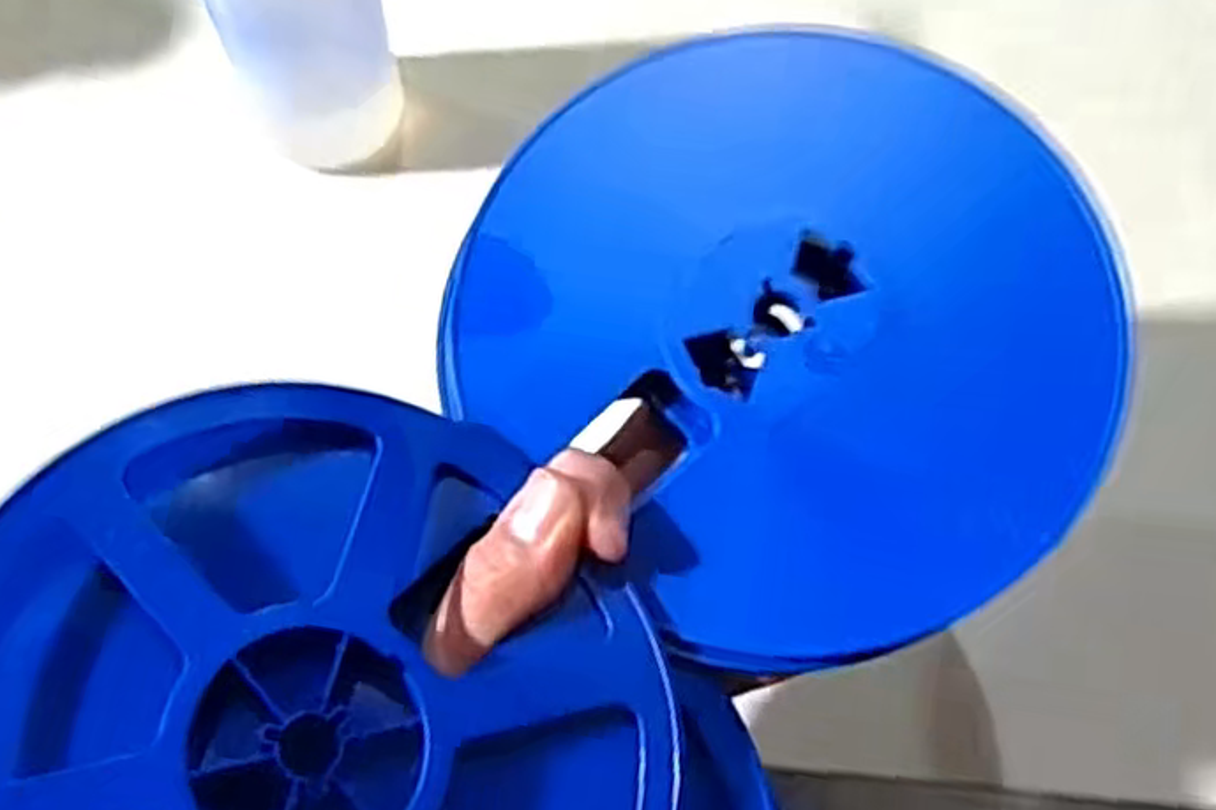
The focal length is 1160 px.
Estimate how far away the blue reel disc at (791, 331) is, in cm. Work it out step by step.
Endpoints: (574, 97), (1034, 570)
Real size ≈ 17.6 cm
Size in pixels = √((1034 - 574)² + (570 - 97)²) = 660 px
Depth = focal length · real size / size in pixels = 1160 · 17.6 / 660 = 30.9 cm
